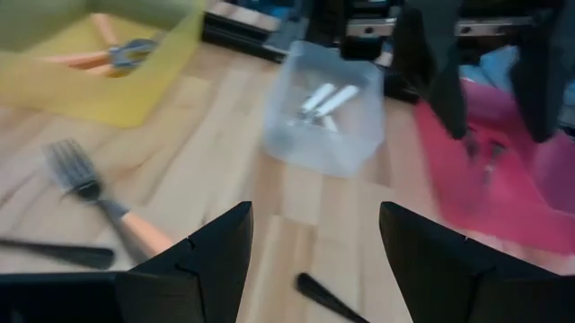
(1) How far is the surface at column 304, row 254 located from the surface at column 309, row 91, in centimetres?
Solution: They're about 24.9 centimetres apart.
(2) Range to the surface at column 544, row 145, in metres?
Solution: The surface at column 544, row 145 sits about 0.418 metres away.
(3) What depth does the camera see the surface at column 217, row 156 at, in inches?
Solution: Maybe 12.4 inches.
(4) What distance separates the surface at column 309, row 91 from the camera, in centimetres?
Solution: 42.5 centimetres from the camera.
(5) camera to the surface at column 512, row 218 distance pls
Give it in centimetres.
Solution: Somewhere near 29.6 centimetres.
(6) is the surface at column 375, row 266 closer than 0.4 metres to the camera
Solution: Yes
